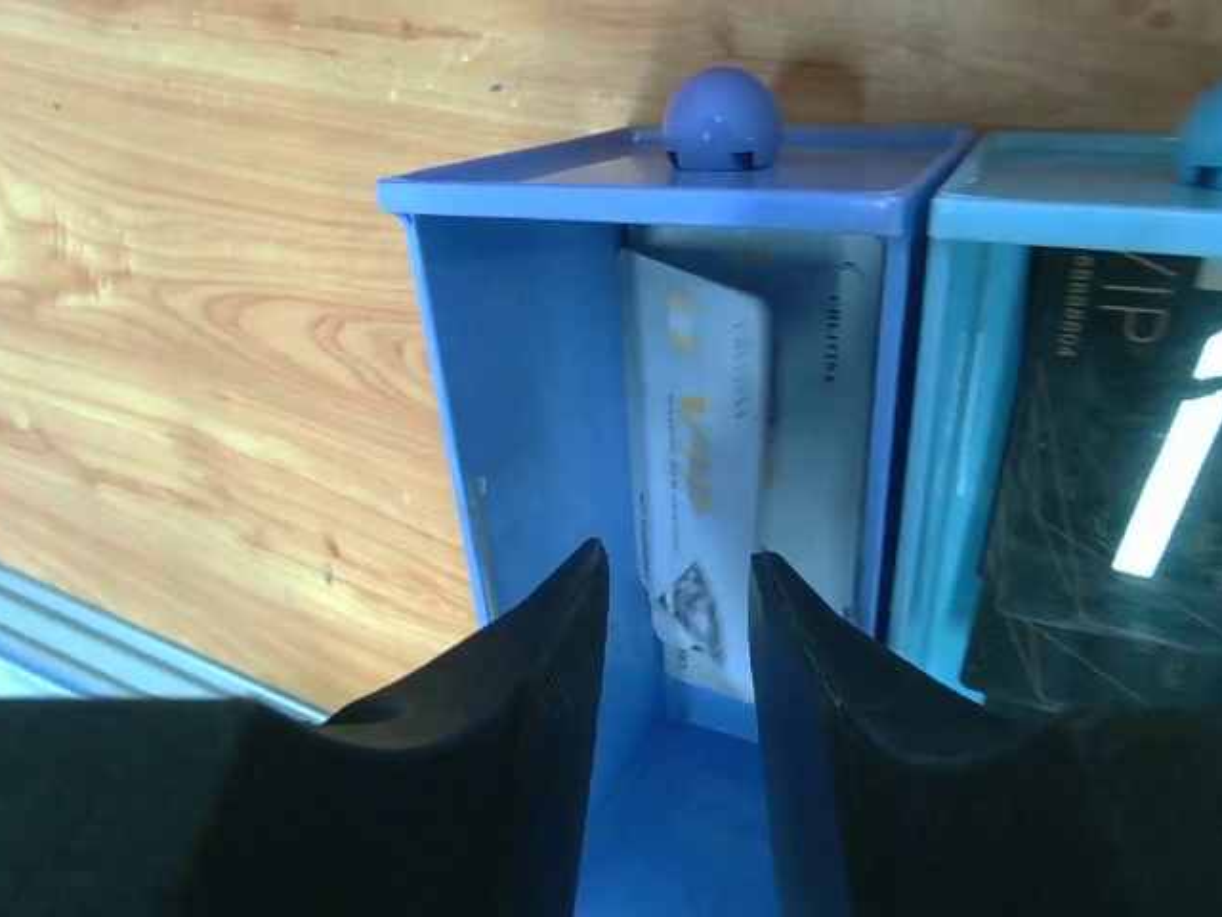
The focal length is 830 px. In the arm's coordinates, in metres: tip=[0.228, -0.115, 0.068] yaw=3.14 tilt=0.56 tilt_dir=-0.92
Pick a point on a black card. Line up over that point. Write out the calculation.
Black card: pixel (1117, 478)
Going straight down, the gripper lands at: (739, 486)
Error right in the picture: about 0.072 m
Error up in the picture: about 0.015 m
Picture right, in the arm's axes = (cos(yaw), sin(yaw)) = (cos(3.14), sin(3.14)) = (-1.000, 0.002)
Picture up, in the arm's axes = (-sin(yaw), cos(yaw)) = (-0.002, -1.000)
Move = error right * picture right + error up * picture up = 0.072 * (-1.000, 0.002) + 0.015 * (-0.002, -1.000) = (-0.072, -0.015) m
Goal = tip + move = (0.228, -0.115) + (-0.072, -0.015) = (0.156, -0.130) m
Distance to move = sqrt((-0.072)^2 + (-0.015)^2) = 0.074 m
Lined up before moving (within 0.02 m)? 0.074 >= 0.02, so no
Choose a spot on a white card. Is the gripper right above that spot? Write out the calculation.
White card: pixel (697, 440)
Going straight down, the gripper lands at: (739, 486)
Error right in the picture: about -0.011 m
Error up in the picture: about 0.008 m
Picture right, in the arm's axes = (cos(yaw), sin(yaw)) = (cos(3.14), sin(3.14)) = (-1.000, 0.002)
Picture up, in the arm's axes = (-sin(yaw), cos(yaw)) = (-0.002, -1.000)
Move = error right * picture right + error up * picture up = -0.011 * (-1.000, 0.002) + 0.008 * (-0.002, -1.000) = (0.011, -0.008) m
Goal = tip + move = (0.228, -0.115) + (0.011, -0.008) = (0.239, -0.123) m
Distance to move = sqrt(0.011^2 + (-0.008)^2) = 0.014 m
Lined up (within 0.02 m)? 0.014 < 0.02, so yes
